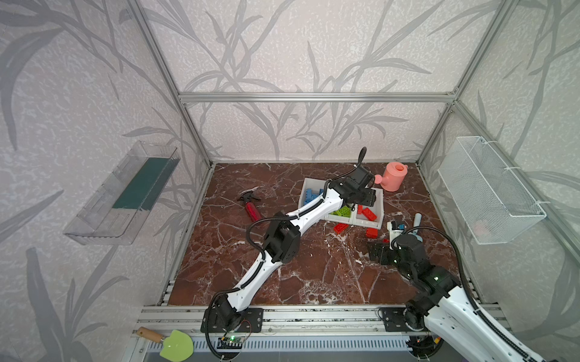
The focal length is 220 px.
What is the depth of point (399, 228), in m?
0.71
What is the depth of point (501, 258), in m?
0.77
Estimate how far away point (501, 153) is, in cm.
74.5
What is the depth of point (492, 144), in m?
0.78
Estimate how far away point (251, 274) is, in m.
0.64
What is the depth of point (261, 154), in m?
1.24
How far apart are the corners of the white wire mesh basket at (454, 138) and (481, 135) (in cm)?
10.1
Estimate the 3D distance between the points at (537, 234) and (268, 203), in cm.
95.3
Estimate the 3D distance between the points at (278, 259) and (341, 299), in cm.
35.1
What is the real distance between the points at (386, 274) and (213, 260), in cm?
68.0
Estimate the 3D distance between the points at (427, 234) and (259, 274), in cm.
73.3
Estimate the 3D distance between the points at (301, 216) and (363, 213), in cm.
48.9
